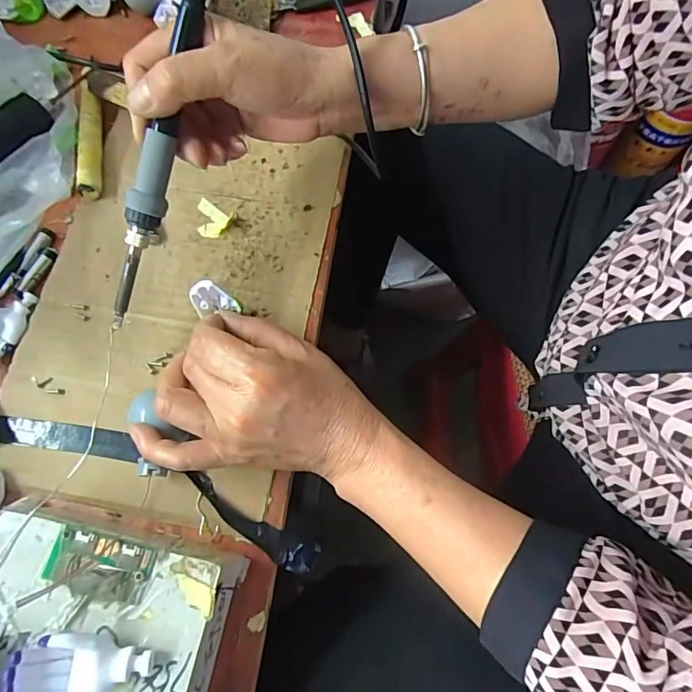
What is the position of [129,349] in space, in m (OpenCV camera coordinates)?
(-0.149, 0.002, 0.325)

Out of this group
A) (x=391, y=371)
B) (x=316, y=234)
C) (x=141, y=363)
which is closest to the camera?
(x=141, y=363)

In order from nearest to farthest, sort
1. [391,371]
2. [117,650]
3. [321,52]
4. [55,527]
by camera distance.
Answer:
[117,650], [55,527], [321,52], [391,371]

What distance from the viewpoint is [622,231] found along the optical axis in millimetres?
376

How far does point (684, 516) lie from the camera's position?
0.28 metres

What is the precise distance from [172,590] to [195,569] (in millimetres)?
14

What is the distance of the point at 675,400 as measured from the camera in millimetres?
210

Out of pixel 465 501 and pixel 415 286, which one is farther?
pixel 415 286

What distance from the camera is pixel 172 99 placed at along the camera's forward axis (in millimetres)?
243

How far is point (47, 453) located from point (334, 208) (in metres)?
0.26

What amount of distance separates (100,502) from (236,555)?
3.60 inches

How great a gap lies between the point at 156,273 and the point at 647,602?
36.3 cm

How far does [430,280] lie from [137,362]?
0.54 m

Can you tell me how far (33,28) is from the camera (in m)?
0.43

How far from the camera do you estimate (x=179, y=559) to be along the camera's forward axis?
0.776 feet

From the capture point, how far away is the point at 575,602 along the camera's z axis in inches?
9.32

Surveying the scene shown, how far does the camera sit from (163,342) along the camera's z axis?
1.075 ft

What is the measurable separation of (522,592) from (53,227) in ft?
1.31

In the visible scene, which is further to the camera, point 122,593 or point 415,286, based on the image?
point 415,286

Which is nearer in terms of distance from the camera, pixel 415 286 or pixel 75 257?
pixel 75 257

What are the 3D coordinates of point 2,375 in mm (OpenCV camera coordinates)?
(-236, 20, 325)

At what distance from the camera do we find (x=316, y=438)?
0.865 feet

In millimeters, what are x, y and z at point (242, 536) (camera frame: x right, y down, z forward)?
(-62, 115, 285)
